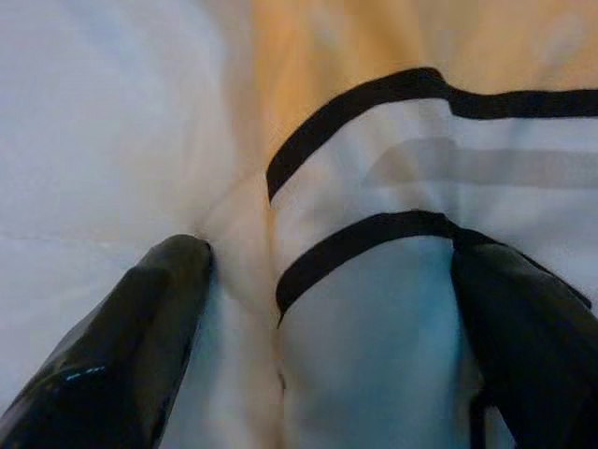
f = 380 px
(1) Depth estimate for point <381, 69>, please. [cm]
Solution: 8.2
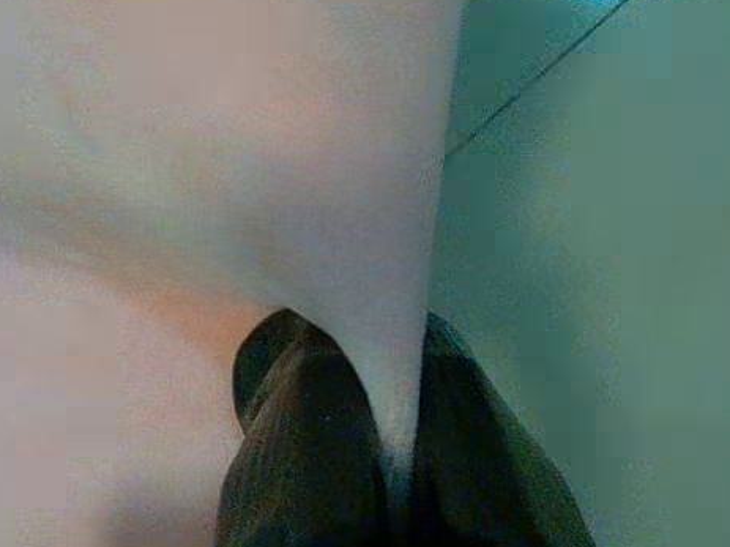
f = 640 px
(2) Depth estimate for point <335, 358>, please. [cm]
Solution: 6.9
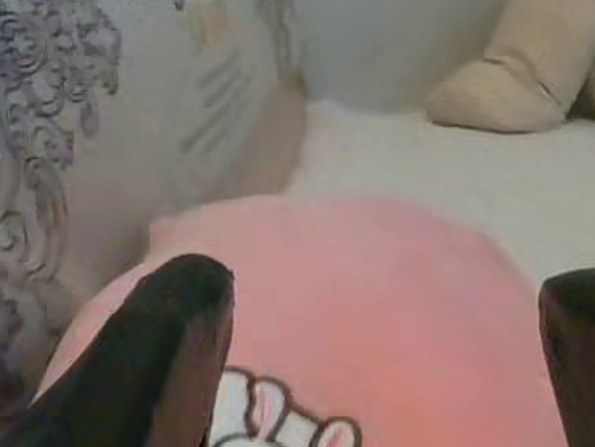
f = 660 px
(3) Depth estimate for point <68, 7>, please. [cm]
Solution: 41.5
